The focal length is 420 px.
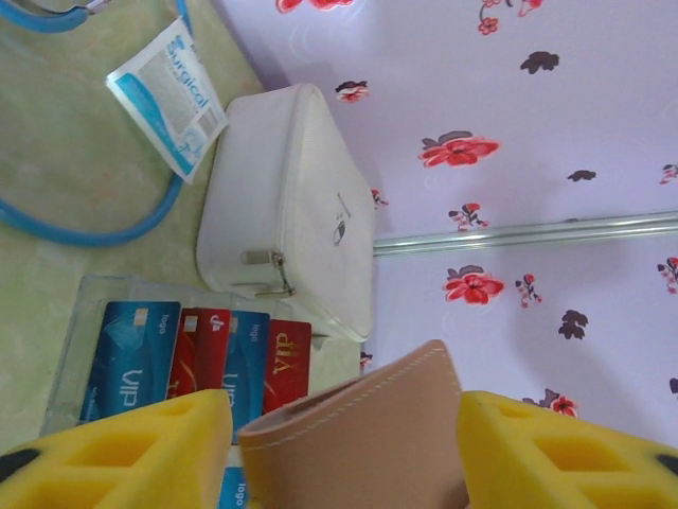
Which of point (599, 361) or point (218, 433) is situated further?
point (599, 361)

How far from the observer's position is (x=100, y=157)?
0.282 m

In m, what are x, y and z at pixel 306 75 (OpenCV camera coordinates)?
(-0.041, -0.225, 0.525)

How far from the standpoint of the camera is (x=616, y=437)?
66 millimetres

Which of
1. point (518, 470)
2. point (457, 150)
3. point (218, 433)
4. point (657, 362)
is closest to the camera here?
point (518, 470)

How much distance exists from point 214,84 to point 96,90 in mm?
151

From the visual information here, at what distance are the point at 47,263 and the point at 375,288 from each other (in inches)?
28.93

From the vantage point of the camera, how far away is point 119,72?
29.3cm

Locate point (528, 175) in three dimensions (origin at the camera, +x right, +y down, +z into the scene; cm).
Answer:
(31.8, -13.2, 69.8)

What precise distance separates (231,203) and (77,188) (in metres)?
0.126

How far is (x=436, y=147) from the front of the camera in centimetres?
64.5

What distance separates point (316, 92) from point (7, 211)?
11.62 inches

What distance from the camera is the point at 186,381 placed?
10.49 inches

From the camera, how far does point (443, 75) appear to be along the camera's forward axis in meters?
0.519

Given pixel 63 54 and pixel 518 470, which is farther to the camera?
pixel 63 54

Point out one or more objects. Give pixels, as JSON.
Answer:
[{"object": "clear tray", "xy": [81, 308]}, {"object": "holder", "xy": [360, 435]}]

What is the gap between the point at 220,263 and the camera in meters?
0.357

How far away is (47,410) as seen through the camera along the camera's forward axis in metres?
0.235
